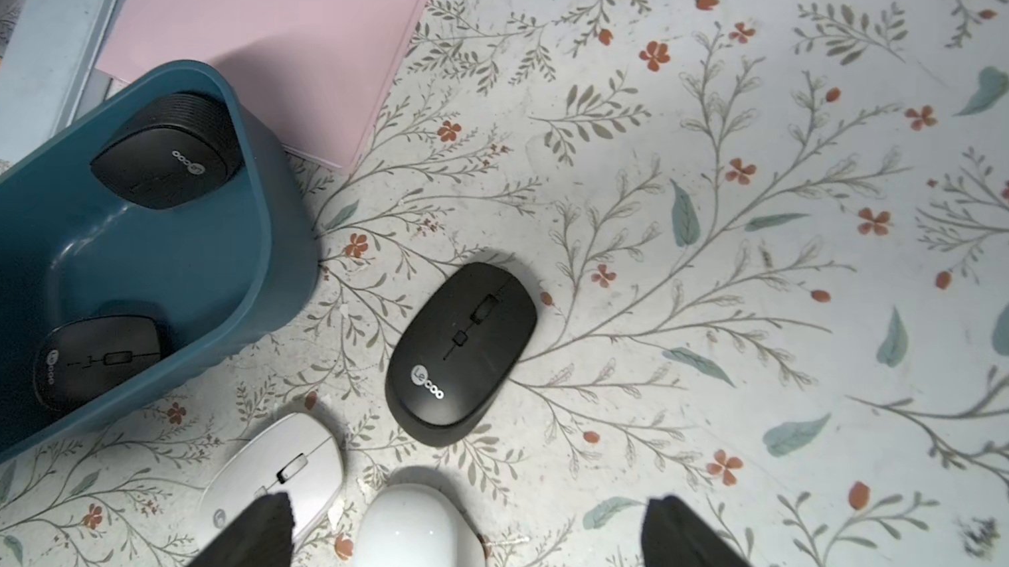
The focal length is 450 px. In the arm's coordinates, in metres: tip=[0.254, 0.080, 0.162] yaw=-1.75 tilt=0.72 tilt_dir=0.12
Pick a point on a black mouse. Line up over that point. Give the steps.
Black mouse: pixel (461, 342)
Going straight down, the gripper lands at: (545, 431)
Error right in the image: about -0.039 m
Error up in the image: about 0.042 m
Image right, in the arm's axes = (cos(yaw), sin(yaw)) = (cos(-1.75), sin(-1.75)) = (-0.178, -0.984)
Image up, in the arm's axes = (-sin(yaw), cos(yaw)) = (0.984, -0.178)
Move = error right * image right + error up * image up = -0.039 * (-0.178, -0.984) + 0.042 * (0.984, -0.178) = (0.048, 0.031) m
New position = tip + move = (0.254, 0.080) + (0.048, 0.031) = (0.302, 0.111) m
Distance to move = sqrt(0.048^2 + 0.031^2) = 0.057 m
Lined up before moving (within 0.02 m)? 0.057 >= 0.02, so no
